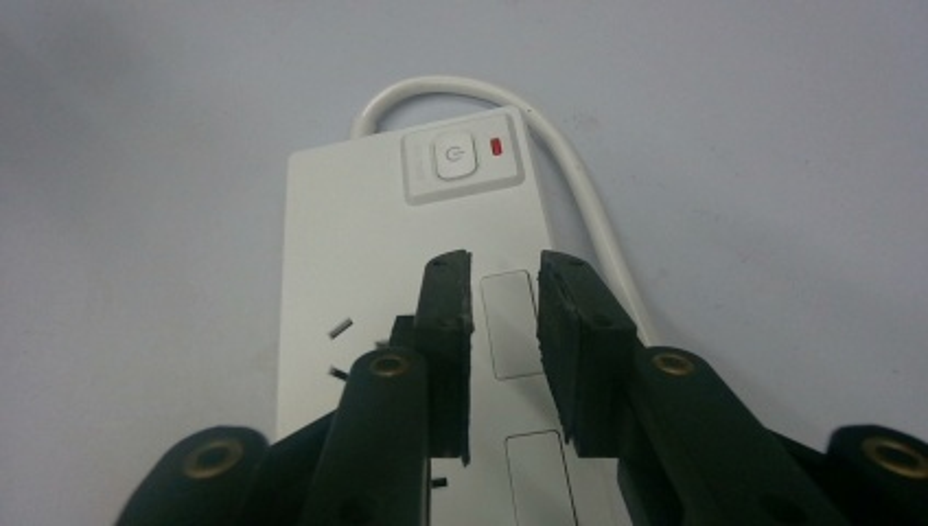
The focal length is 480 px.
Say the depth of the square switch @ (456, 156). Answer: roughly 15.4 centimeters
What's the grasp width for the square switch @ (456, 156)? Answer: roughly 1.2 centimeters
